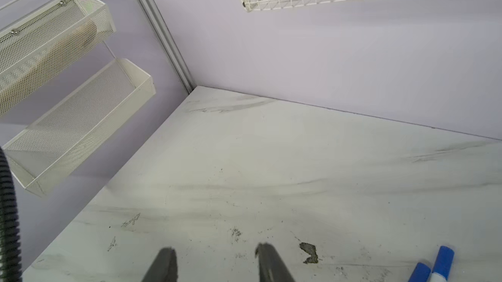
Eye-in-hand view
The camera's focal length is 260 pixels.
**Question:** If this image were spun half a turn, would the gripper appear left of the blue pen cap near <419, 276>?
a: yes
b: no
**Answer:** b

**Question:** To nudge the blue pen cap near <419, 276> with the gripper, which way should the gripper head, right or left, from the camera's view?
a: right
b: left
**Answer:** a

